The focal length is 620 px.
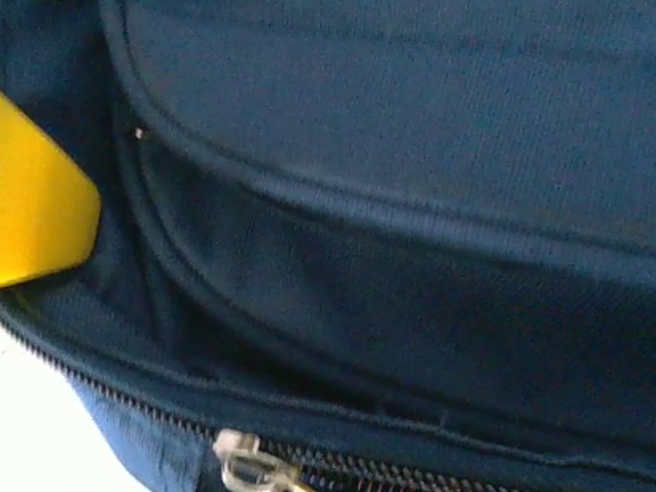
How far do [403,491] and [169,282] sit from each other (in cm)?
6.3

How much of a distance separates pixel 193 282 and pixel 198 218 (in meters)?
0.01

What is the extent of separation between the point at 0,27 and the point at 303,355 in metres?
0.08

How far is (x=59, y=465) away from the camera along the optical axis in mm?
226

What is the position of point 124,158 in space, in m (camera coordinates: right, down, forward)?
(-0.043, -0.018, 0.130)

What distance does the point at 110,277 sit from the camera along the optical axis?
0.402 feet

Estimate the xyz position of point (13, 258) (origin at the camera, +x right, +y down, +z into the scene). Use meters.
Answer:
(-0.053, 0.002, 0.102)

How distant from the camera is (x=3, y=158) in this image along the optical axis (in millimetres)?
98

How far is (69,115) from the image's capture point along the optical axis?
127mm

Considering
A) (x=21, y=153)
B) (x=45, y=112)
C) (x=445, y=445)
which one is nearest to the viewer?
(x=445, y=445)

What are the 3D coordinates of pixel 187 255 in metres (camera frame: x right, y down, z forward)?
(-0.028, 0.002, 0.122)

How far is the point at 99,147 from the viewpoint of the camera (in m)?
0.13

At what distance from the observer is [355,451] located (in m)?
0.08

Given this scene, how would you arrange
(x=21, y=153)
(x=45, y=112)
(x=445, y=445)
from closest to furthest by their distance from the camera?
(x=445, y=445)
(x=21, y=153)
(x=45, y=112)

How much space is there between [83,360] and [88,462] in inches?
5.78

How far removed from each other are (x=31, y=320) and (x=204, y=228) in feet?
0.12

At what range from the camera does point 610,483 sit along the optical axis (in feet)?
0.24

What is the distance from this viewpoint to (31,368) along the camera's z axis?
0.778 feet

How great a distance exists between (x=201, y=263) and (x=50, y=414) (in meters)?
0.15

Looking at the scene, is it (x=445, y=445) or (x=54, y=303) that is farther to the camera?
(x=54, y=303)

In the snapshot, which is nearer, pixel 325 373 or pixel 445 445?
pixel 445 445

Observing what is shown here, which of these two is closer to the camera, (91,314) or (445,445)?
(445,445)

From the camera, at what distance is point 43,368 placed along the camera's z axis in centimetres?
23.5
